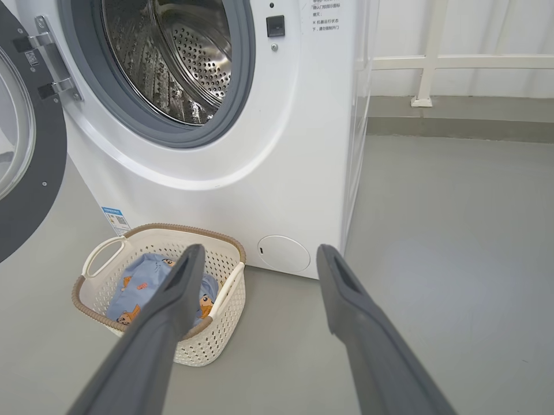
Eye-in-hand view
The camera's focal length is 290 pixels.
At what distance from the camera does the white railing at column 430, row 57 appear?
Its depth is about 984mm.

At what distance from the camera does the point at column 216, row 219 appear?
Its depth is about 562mm.

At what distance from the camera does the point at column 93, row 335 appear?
Its depth is about 539mm.

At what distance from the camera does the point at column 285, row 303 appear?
Its depth is about 566mm.

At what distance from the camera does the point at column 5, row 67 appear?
Its depth is about 380mm.

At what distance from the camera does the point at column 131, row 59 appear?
Its depth is about 517mm.

